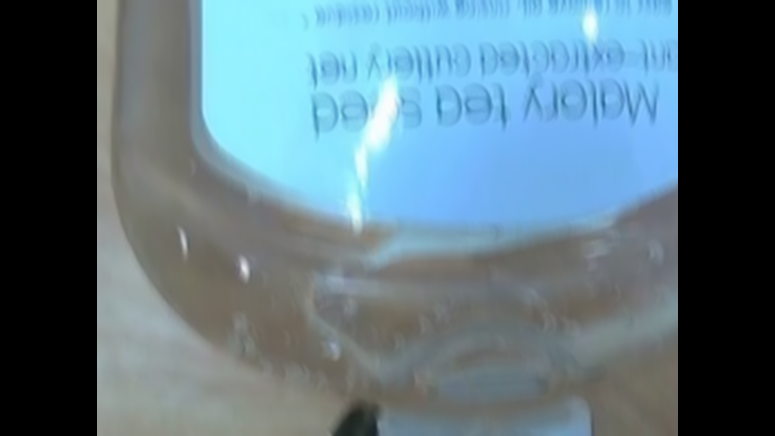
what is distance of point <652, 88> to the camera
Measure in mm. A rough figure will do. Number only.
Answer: 95
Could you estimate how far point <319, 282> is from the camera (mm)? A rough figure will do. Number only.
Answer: 104
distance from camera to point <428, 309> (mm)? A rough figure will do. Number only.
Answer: 103
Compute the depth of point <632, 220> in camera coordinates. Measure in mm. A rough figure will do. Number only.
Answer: 97
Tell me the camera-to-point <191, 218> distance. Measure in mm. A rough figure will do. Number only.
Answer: 107
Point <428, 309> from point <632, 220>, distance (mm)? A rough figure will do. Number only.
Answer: 26
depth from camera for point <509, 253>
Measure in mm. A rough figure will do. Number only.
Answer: 98
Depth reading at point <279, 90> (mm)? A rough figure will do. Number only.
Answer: 100
